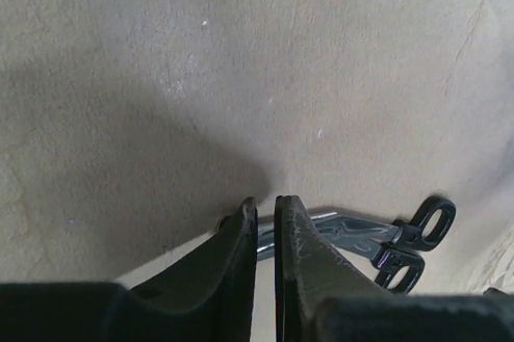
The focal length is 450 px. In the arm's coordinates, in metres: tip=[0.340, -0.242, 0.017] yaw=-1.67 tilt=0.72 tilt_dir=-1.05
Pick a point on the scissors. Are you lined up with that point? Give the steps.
Scissors: at (387, 243)
Spot straight below the gripper: (261, 195)
Gap right in the image ≈ 0.066 m
Gap up in the image ≈ -0.052 m
Image right, in the arm's axes = (cos(yaw), sin(yaw)) = (cos(-1.67), sin(-1.67)) = (-0.099, -0.995)
Image up, in the arm's axes = (-sin(yaw), cos(yaw)) = (0.995, -0.099)
Move = gap right · image right + gap up · image up = 0.066 · (-0.099, -0.995) + (-0.052) · (0.995, -0.099) = (-0.058, -0.061) m
New position = tip + move = (0.340, -0.242) + (-0.058, -0.061) = (0.282, -0.303) m
Distance to move = √((-0.058)² + (-0.061)²) = 0.084 m
Lined up (within 0.02 m)? 0.084 ≥ 0.02, so no
